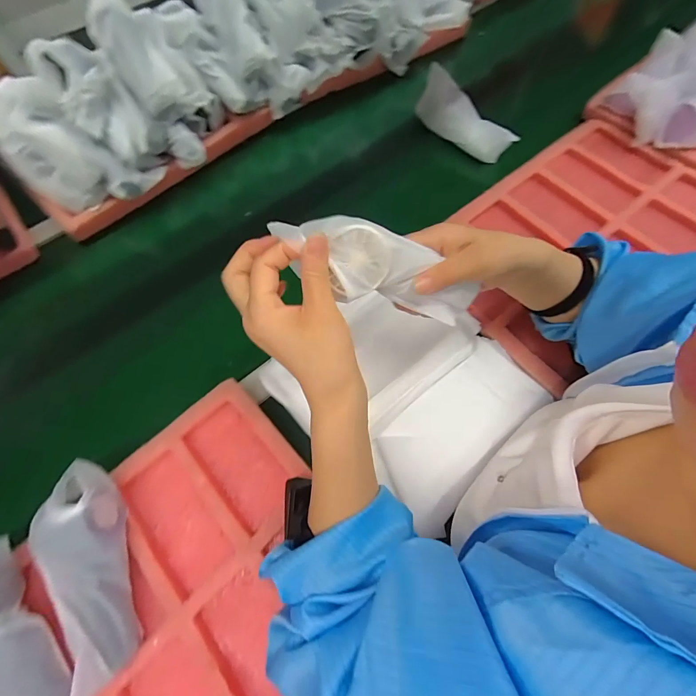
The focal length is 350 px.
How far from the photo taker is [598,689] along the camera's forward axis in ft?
0.39

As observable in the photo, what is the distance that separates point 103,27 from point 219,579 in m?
0.75

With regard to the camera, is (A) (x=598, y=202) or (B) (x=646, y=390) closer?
(B) (x=646, y=390)

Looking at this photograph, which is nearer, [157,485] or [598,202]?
[157,485]

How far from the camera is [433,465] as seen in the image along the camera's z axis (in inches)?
15.87

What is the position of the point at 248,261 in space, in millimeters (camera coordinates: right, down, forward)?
(-73, -64, 256)

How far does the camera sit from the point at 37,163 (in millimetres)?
524

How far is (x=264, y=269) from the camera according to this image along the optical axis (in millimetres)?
236

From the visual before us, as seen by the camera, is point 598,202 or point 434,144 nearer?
point 598,202

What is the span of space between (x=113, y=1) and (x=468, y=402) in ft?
2.50

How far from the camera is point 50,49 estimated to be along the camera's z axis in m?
0.49

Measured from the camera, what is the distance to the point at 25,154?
0.52 meters

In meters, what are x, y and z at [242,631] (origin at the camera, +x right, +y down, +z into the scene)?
(-0.103, 0.276, 0.338)

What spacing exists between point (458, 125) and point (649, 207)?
0.33 meters

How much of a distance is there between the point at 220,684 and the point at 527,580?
0.33 meters

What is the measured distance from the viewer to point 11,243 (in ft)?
1.69

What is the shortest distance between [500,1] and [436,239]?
1056mm

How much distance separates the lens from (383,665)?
18.9 cm

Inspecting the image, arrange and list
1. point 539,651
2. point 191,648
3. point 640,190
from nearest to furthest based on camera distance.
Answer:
1. point 539,651
2. point 191,648
3. point 640,190

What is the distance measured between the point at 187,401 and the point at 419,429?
345 mm

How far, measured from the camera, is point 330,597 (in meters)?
0.25

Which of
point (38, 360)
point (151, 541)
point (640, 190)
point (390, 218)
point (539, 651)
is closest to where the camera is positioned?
point (539, 651)

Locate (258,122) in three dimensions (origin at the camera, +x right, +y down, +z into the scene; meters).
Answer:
(-0.164, -0.413, 0.635)
